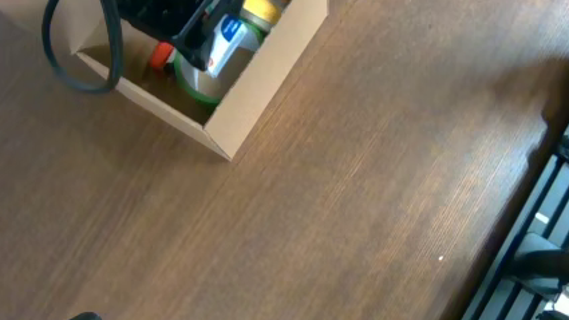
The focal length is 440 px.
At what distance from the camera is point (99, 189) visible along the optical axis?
18.05 inches

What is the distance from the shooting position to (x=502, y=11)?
1.500ft

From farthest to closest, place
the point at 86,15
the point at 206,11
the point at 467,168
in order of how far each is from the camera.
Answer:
the point at 467,168, the point at 86,15, the point at 206,11

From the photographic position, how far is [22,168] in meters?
0.47

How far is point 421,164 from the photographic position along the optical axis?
429mm

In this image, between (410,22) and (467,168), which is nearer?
(467,168)

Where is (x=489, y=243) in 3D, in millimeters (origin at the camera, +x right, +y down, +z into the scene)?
(200, 81, 405)

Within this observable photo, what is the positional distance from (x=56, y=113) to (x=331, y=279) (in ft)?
1.10

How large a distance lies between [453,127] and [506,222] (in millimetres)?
109

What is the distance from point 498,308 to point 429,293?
0.207 ft

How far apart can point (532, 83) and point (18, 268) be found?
556 mm

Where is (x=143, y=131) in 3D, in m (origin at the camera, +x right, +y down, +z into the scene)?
(-0.144, -0.029, 0.468)

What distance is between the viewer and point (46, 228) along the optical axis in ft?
1.49

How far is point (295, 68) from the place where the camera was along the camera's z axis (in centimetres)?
46.6

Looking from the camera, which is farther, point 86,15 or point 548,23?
point 548,23

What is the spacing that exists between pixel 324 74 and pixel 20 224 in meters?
0.34

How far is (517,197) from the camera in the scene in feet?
1.35

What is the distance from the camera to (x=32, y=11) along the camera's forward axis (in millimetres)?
392

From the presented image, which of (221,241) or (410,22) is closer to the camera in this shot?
(221,241)

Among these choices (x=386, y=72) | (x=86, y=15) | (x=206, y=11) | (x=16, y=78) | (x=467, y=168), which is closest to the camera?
(x=206, y=11)

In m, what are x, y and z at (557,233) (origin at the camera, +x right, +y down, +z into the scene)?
(0.255, 0.068, 0.380)

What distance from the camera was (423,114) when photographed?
17.35 inches

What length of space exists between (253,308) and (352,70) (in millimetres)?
262
